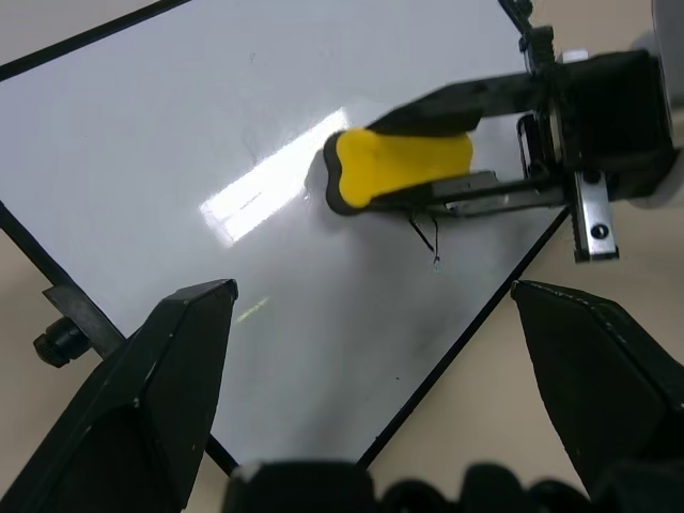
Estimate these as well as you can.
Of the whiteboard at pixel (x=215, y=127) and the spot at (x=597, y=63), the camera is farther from the whiteboard at pixel (x=215, y=127).
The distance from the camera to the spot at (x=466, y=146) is 19.3 centimeters.
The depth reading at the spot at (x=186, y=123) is 16.7 centimeters.
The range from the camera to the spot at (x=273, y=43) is 19.0 centimeters.
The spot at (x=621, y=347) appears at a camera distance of 6.8 centimeters.
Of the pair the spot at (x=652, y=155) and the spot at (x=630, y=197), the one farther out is the spot at (x=630, y=197).
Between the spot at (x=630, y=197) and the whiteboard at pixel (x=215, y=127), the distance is 16.6 centimeters.
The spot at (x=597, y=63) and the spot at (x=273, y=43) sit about 13.2 centimeters from each other.
